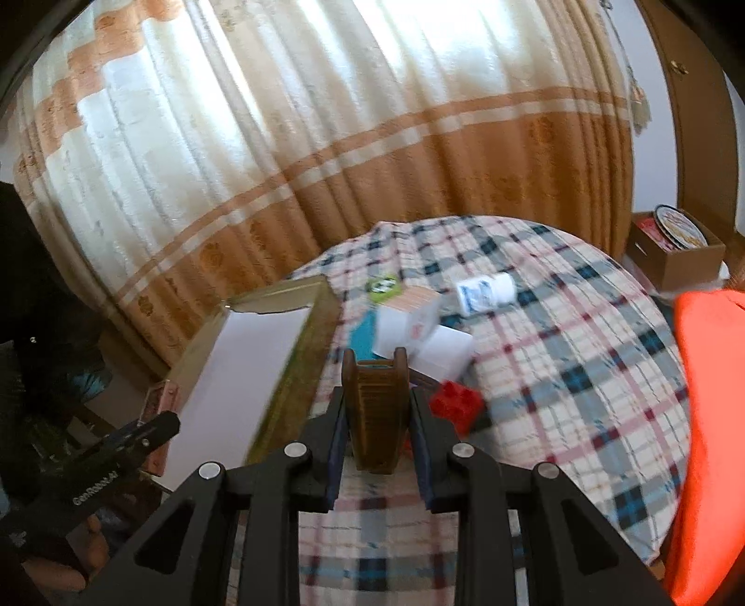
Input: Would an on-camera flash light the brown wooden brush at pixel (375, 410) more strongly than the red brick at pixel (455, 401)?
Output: Yes.
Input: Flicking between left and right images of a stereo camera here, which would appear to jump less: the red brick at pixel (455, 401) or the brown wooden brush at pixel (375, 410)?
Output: The red brick.
